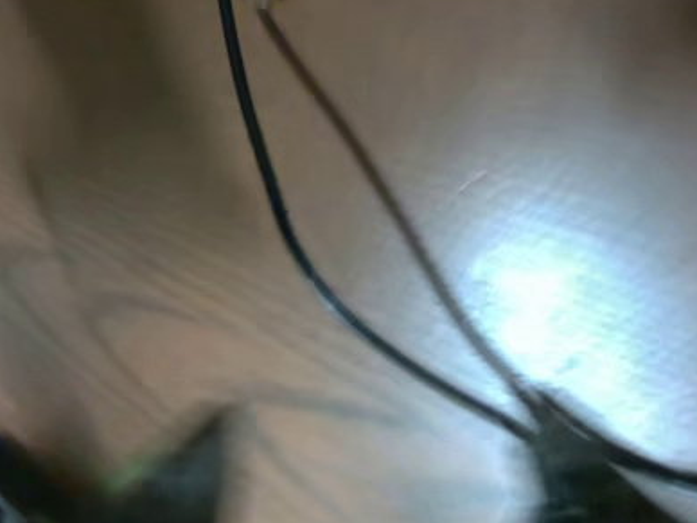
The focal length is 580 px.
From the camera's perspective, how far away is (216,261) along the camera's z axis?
0.25 metres

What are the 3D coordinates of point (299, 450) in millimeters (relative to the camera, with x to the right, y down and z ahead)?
(-22, 84, 263)

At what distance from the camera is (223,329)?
0.868 ft

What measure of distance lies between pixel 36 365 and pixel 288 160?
0.27 meters

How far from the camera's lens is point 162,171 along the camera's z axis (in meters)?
0.25

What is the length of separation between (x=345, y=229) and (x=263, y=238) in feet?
0.13

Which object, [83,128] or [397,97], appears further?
[83,128]

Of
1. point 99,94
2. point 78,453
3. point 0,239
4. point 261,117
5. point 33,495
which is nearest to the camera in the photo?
point 261,117

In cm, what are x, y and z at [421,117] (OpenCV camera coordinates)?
(2.2, -4.4, 17.7)

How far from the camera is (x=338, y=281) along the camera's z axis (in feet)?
0.71

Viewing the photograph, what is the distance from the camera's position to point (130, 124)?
10.02 inches

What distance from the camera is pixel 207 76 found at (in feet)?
0.72

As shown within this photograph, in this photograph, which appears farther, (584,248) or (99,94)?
(99,94)

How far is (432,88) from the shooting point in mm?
172

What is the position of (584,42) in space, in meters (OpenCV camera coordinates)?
(0.061, -0.056, 0.145)

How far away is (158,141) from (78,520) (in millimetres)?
313

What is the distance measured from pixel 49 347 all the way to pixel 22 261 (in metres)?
0.06

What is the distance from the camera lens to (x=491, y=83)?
0.16 meters

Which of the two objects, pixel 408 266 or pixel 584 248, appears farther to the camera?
pixel 408 266

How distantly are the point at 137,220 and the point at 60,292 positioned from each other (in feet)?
0.32

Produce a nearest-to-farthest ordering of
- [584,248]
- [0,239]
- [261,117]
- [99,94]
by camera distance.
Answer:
[584,248]
[261,117]
[99,94]
[0,239]

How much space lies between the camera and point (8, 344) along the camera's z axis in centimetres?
39.9

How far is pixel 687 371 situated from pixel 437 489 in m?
0.11
